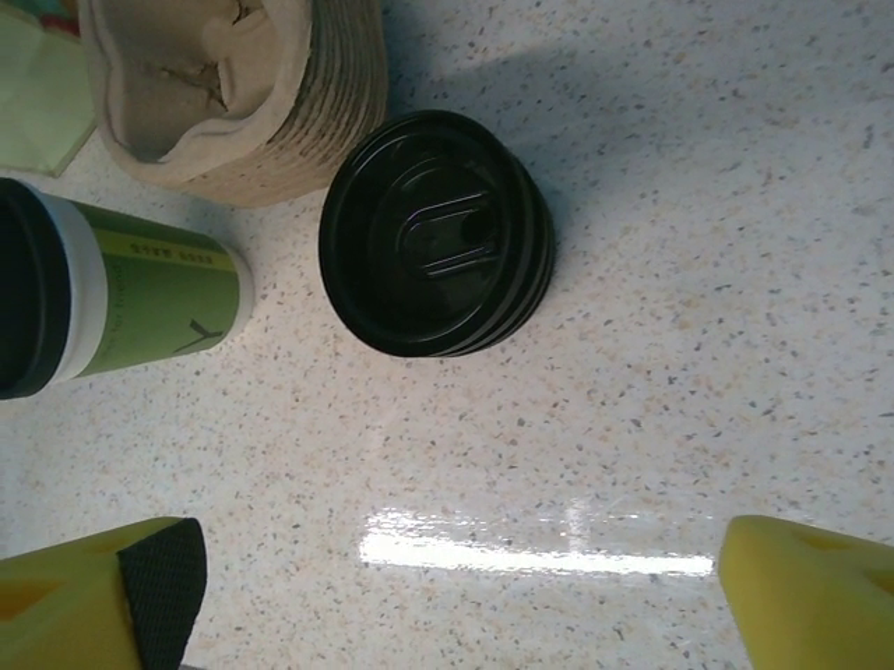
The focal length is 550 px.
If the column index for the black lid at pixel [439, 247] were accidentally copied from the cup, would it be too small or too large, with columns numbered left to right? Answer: too small
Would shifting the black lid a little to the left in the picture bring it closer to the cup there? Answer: yes
